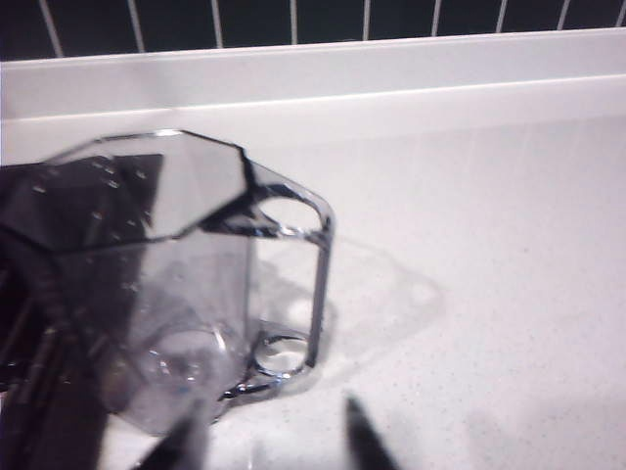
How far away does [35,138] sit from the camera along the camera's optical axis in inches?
16.44

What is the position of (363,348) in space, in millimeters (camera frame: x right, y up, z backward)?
(22, -56, -217)

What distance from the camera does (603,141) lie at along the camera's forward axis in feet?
1.32

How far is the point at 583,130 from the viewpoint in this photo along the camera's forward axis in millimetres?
424

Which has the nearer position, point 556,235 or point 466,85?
point 556,235

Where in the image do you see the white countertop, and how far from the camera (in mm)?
(490, 293), 246 mm

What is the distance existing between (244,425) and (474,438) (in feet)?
0.31

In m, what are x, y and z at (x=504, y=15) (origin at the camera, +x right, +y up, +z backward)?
(0.205, 0.241, -0.493)

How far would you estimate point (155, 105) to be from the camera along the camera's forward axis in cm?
46.8

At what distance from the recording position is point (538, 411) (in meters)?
0.19

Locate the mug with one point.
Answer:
(186, 293)

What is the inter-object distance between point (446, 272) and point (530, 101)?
32.4 centimetres

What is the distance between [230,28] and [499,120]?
0.936 ft

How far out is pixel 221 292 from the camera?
0.15m

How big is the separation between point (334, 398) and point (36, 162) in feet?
1.09

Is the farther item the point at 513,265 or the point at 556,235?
the point at 556,235

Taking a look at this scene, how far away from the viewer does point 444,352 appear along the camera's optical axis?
214 mm

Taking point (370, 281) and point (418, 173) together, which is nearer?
point (370, 281)

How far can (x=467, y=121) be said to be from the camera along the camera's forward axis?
445 millimetres
